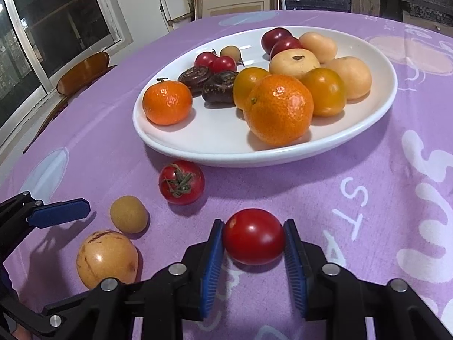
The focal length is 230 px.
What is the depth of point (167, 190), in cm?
13.4
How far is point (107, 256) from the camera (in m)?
0.104
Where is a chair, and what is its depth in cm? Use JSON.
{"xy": [82, 71], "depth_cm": 76.8}
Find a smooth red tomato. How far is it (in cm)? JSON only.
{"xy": [254, 236], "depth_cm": 10.4}
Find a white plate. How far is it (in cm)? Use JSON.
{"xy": [220, 156], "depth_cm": 12.5}
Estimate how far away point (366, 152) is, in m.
0.157
